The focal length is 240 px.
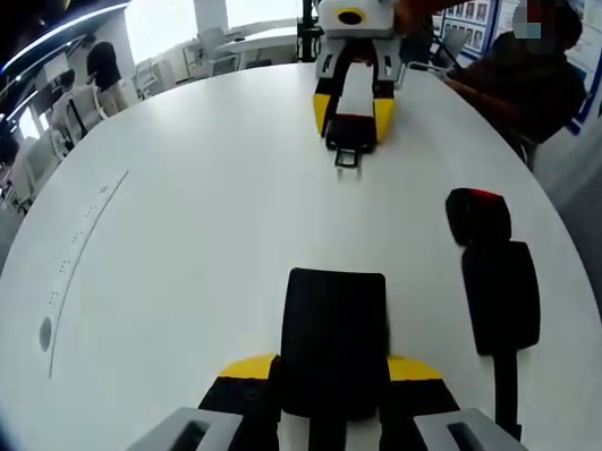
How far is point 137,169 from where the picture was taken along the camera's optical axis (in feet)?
0.901

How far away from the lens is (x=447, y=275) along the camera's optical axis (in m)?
0.140

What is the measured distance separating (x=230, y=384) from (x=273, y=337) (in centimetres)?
5.8

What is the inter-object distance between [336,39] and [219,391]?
1.057ft

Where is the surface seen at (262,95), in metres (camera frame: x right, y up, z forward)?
(-0.071, 0.224, 0.368)

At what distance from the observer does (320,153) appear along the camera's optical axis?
237mm

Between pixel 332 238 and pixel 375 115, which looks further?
pixel 375 115

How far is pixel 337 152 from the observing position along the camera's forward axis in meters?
0.226

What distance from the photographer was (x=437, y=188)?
19.3cm

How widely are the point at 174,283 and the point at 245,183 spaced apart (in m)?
0.110

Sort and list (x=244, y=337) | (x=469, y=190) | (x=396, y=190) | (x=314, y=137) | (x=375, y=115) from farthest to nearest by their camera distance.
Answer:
(x=314, y=137), (x=375, y=115), (x=396, y=190), (x=469, y=190), (x=244, y=337)

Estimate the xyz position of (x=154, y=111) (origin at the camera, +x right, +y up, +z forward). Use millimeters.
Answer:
(-349, 270, 441)

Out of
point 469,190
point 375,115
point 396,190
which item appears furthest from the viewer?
point 375,115

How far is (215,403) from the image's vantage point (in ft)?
0.199

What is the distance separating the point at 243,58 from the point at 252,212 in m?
1.887

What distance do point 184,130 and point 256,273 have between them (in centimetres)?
28.9

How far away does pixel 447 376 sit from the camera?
0.099 meters

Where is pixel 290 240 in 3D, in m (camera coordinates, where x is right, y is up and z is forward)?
(-0.007, -0.011, 0.172)

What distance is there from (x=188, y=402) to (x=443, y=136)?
1.203 feet

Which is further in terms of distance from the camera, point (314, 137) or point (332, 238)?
point (314, 137)

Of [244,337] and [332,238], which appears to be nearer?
[244,337]

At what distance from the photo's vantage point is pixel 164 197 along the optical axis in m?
0.223

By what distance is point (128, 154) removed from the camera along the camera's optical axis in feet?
1.038
